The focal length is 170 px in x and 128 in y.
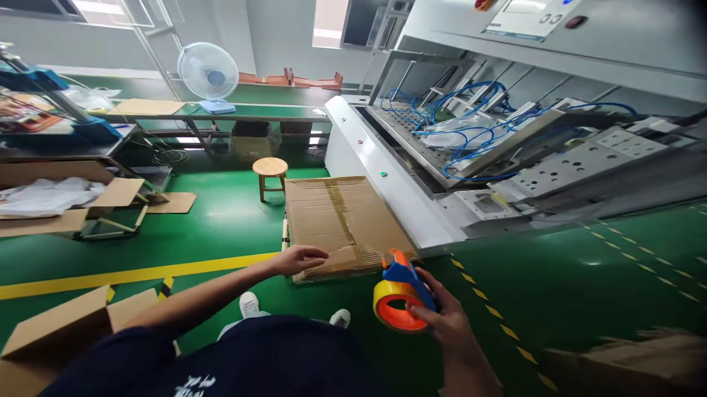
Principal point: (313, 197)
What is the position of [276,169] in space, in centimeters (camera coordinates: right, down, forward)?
(-30.2, -29.7, 140.4)

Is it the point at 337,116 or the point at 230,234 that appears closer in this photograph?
the point at 337,116

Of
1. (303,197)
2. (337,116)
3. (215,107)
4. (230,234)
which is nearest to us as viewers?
(303,197)

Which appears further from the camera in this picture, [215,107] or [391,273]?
[215,107]

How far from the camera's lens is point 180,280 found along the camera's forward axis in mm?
1257

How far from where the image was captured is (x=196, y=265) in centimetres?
123.2

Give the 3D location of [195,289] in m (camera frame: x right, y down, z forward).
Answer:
(-0.213, 0.220, 0.312)

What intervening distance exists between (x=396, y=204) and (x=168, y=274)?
5.373ft

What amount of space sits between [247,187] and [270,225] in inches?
26.29

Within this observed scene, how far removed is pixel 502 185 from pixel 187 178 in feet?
8.328

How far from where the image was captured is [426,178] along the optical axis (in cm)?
114.3

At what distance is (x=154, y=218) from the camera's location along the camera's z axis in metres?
1.696

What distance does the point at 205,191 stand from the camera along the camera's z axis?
1922 millimetres

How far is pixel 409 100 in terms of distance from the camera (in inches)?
52.88

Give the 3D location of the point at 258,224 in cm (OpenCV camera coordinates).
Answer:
(-55.9, 36.0, 176.0)

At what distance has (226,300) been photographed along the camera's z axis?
0.333 meters

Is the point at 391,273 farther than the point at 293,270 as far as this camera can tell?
No

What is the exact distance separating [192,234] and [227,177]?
0.882 meters

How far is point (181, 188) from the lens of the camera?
1919 millimetres

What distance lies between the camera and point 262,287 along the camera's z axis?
4.629ft

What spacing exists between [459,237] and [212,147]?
8.648ft

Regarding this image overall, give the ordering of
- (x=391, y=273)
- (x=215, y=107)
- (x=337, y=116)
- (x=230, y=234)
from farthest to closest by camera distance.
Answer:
(x=230, y=234)
(x=215, y=107)
(x=337, y=116)
(x=391, y=273)

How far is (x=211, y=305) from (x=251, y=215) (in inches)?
60.24
